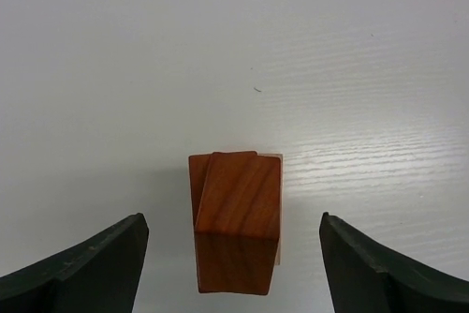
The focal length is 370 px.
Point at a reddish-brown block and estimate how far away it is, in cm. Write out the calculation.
Pixel: (235, 186)
Edge pixels: (235, 153), (235, 291)
Apparent span = 291 - 153 = 138 px
Physical span ≈ 6.0 cm
Depth = focal length · physical span / apparent span = 370 · 6.0 / 138 = 16.1 cm
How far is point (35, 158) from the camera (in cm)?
26.4
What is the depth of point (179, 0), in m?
0.262
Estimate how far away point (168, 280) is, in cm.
26.0
